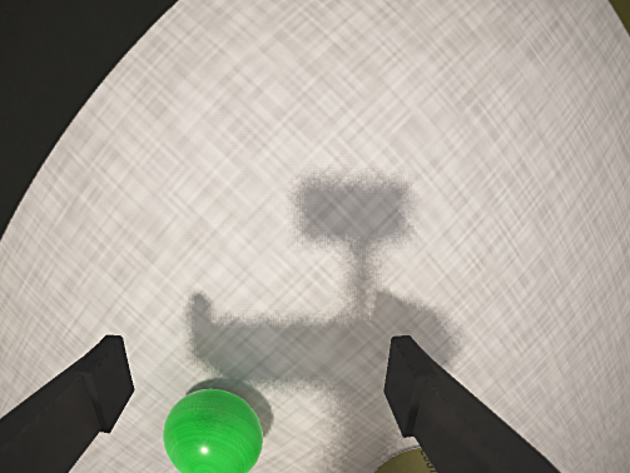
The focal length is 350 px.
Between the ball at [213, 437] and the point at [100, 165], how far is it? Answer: ~178 mm
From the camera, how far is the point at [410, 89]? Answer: ~202 mm
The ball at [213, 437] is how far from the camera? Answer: ~172 mm
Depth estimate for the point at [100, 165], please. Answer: ~189 mm
